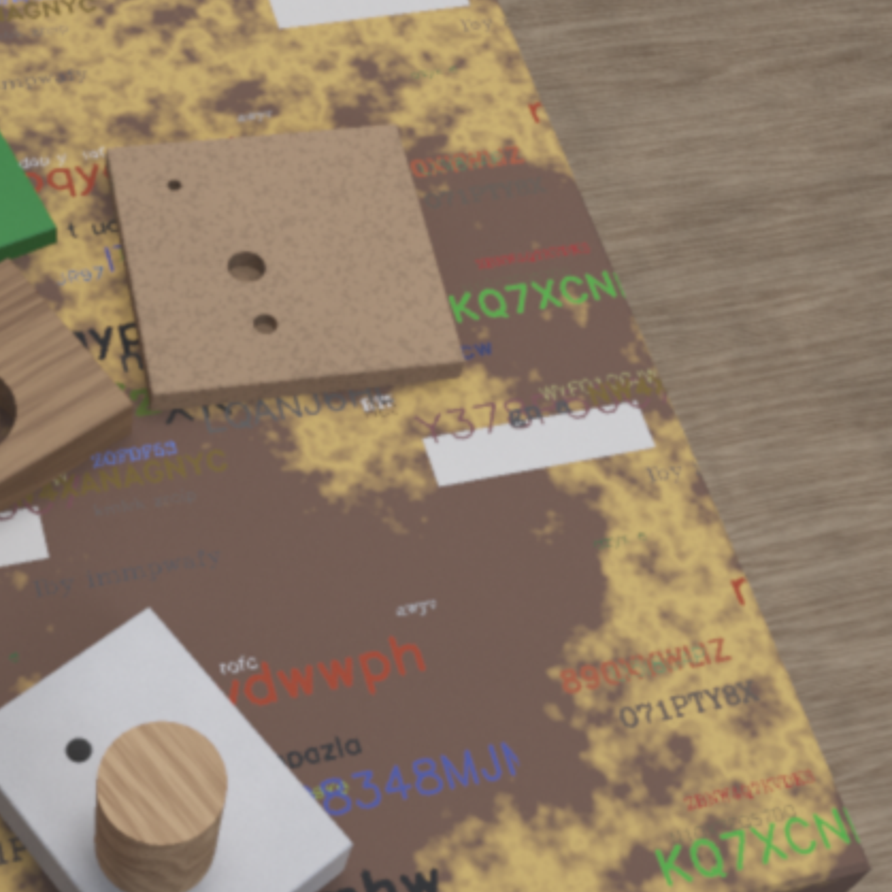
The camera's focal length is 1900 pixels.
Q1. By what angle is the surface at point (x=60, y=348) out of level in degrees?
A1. 0 deg

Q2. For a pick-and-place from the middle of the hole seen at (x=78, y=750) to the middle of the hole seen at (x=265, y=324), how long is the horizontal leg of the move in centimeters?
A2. 15.1 centimeters

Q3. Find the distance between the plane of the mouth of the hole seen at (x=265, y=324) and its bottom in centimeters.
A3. 0.5 centimeters

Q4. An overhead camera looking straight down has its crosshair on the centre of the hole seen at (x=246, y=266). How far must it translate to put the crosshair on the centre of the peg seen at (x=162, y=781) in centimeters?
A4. 18.8 centimeters

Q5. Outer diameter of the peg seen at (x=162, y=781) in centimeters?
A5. 3.0 centimeters

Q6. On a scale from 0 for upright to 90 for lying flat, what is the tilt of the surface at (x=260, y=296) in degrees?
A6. 90 deg

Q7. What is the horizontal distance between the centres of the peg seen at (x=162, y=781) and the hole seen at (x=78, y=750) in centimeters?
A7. 3.1 centimeters

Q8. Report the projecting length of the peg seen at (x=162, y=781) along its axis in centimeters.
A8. 3.9 centimeters

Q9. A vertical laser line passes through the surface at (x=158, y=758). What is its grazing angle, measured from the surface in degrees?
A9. 90 deg

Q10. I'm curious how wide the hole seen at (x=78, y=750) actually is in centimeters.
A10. 0.7 centimeters

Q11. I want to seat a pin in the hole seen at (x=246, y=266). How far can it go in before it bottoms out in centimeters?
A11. 0.7 centimeters

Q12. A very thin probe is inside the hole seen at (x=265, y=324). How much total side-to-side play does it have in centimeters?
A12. 0.8 centimeters

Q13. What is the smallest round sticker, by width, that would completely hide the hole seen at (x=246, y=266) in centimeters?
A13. 1.2 centimeters

